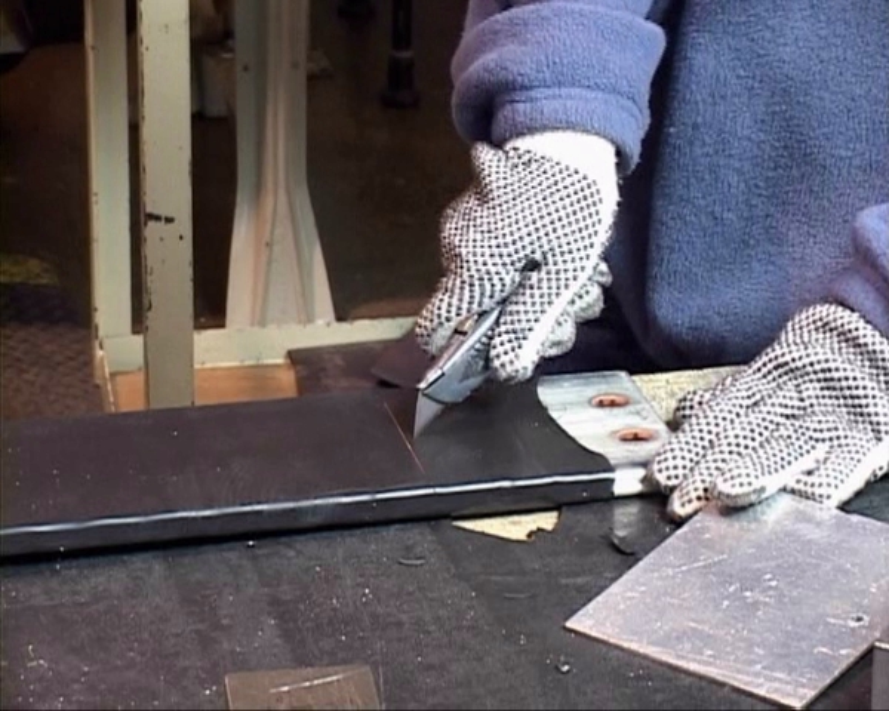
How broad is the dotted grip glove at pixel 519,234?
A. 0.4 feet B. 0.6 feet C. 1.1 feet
A

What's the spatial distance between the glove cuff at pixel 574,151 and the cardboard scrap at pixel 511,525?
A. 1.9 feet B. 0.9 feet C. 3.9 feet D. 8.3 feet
B

